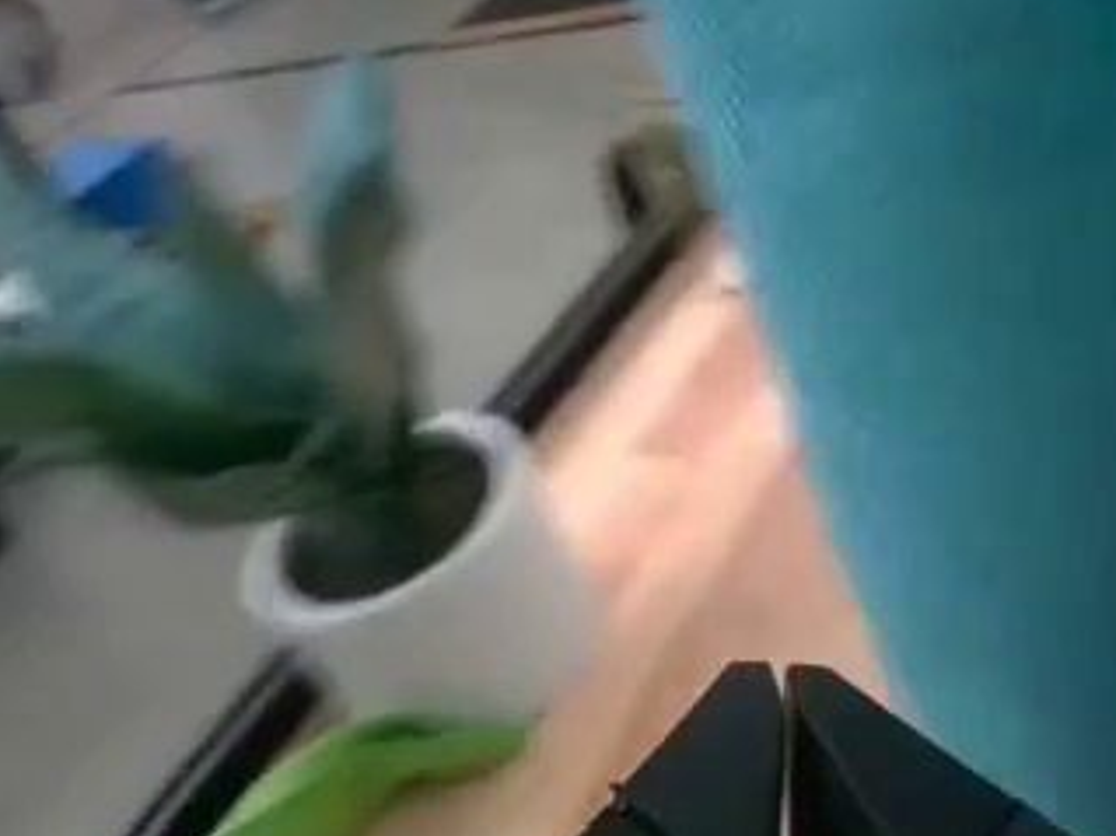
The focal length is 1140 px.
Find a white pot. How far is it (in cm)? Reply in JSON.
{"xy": [467, 645], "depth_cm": 35.9}
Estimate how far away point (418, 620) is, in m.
0.346
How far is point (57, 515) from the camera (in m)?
2.471
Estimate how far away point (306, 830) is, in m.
0.352
